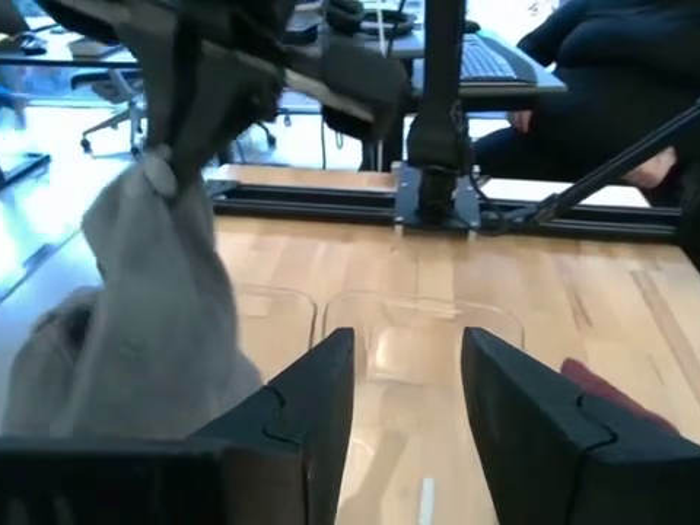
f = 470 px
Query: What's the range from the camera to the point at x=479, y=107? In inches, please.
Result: ~40.9 in
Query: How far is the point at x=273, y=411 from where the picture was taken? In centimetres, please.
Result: ~6.6 cm
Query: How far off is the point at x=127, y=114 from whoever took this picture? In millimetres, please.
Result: ~3260 mm
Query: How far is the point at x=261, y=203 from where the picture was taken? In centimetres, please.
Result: ~74.5 cm
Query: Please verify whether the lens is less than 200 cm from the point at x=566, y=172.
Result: yep
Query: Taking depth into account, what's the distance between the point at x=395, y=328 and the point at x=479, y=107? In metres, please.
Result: ~0.691 m
